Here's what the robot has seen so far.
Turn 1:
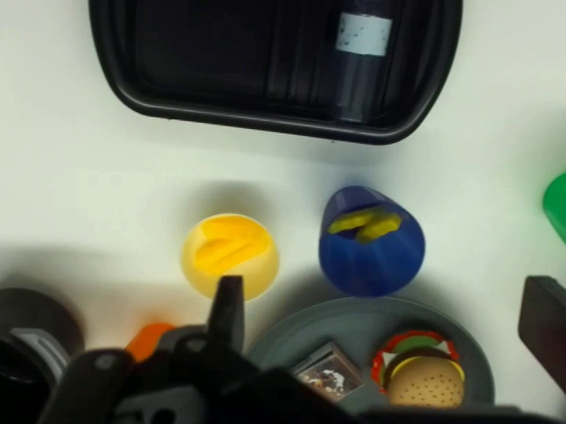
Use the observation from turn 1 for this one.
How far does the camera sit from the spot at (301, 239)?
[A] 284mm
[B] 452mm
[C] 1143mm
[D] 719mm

B

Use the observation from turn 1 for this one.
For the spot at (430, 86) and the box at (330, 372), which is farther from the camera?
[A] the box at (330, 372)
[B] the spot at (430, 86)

A

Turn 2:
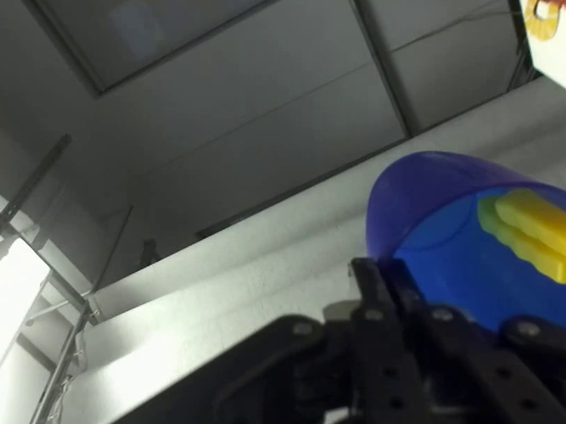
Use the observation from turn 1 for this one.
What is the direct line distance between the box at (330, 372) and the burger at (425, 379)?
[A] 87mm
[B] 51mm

A

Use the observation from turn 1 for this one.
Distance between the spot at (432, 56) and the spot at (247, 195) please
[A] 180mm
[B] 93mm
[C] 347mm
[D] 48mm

A

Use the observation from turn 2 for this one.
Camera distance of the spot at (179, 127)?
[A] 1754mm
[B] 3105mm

B

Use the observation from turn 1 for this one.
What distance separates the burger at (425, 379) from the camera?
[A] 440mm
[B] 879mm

A

